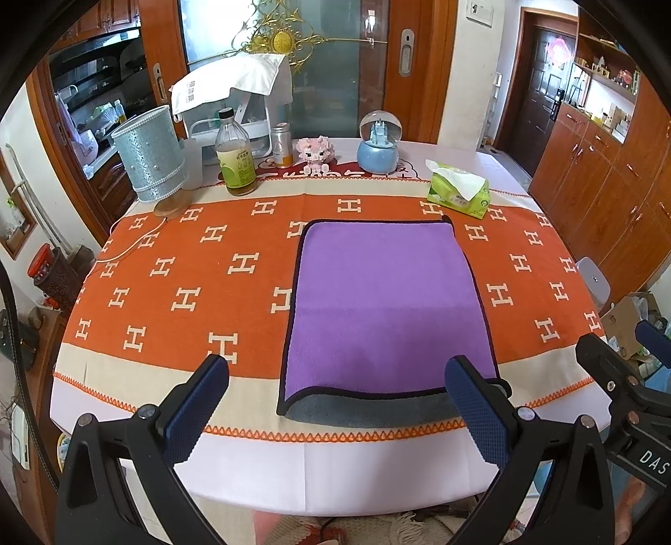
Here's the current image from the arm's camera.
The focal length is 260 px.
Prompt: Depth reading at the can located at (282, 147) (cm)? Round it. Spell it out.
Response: Fifty-five centimetres.

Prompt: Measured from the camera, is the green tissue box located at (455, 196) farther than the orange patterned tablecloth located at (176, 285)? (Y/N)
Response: Y.

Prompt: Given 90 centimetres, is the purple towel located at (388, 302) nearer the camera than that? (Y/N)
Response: Y.

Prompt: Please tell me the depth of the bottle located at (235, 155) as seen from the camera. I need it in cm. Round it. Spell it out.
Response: Forty-four centimetres.

